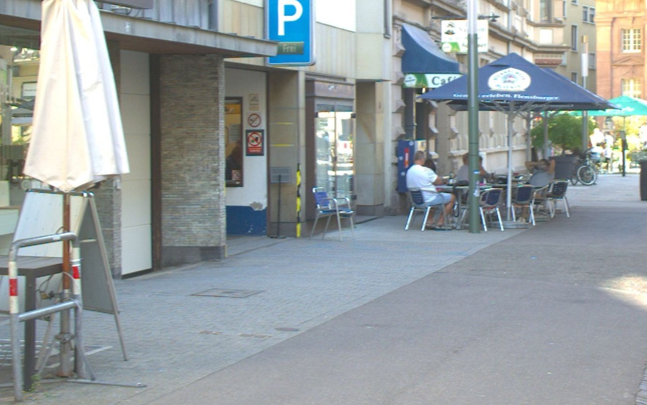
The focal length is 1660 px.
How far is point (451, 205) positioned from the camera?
28086mm

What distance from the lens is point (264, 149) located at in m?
25.7

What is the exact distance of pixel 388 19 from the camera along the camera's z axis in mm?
29631

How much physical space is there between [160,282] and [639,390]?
7.56 meters

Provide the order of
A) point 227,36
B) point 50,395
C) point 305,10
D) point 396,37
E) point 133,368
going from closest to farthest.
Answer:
point 50,395, point 133,368, point 227,36, point 305,10, point 396,37

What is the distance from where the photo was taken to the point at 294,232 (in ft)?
83.9

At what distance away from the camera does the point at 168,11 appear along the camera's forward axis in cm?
1886

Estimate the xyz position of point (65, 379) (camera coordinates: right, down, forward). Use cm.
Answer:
(-165, 113, 1064)

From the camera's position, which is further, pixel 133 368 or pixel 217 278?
pixel 217 278

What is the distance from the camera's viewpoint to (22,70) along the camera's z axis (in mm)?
17909

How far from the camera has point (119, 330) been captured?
43.4 feet

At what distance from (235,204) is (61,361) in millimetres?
9499

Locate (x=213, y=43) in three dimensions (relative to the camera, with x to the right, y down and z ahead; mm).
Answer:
(-1171, -1678, 17724)

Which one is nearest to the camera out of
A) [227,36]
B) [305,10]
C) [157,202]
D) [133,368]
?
[133,368]

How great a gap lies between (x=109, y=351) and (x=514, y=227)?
17.7 metres

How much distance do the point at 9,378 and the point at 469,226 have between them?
18.5 metres

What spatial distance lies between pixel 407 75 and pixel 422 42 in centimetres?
103

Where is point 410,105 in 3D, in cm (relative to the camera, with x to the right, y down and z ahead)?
(171, -190, 3269)

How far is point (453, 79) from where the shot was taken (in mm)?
33172

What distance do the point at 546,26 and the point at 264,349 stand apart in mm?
46354

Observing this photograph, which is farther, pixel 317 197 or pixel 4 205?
pixel 317 197

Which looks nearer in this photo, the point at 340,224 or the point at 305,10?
the point at 305,10

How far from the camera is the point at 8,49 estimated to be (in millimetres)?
15098
